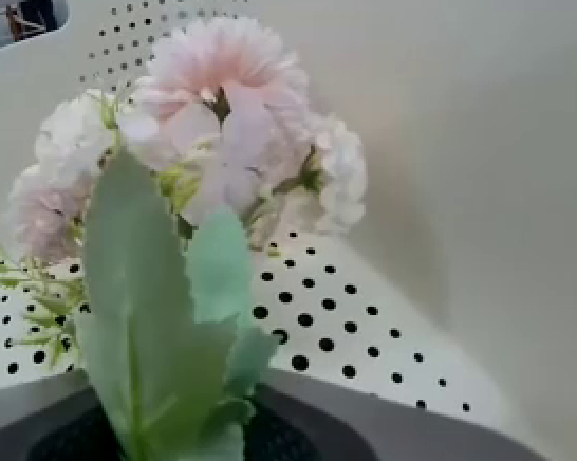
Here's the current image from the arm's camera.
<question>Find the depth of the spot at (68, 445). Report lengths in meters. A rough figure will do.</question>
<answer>Approximately 0.06 m</answer>
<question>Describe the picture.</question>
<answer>Pale pink and white flowers with broad green leaves stand in front of a white surface dotted with small holes, with dark gripper parts at the bottom edge.</answer>
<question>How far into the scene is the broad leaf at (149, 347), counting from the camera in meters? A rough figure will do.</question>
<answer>Approximately 0.07 m</answer>
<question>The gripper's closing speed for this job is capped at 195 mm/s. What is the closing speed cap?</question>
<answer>The closing speed is capped at 195 mm/s.</answer>
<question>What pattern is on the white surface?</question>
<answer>It has rows of small round dark holes.</answer>
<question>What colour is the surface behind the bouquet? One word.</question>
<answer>White</answer>
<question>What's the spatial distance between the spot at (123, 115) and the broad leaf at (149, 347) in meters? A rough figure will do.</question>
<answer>Approximately 0.07 m</answer>
